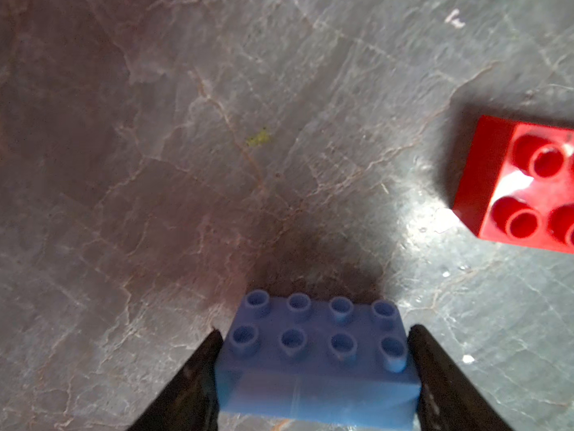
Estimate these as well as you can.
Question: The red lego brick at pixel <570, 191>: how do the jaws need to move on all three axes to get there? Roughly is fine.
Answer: For the jaws to reach the red lego brick at pixel <570, 191>, they need to travel 0.07 m to the right, 0.05 m up and 0.00 m forward.

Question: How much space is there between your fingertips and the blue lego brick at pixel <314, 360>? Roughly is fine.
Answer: Distance from the claw tips to the blue lego brick at pixel <314, 360> is estimated at 0.01 m.

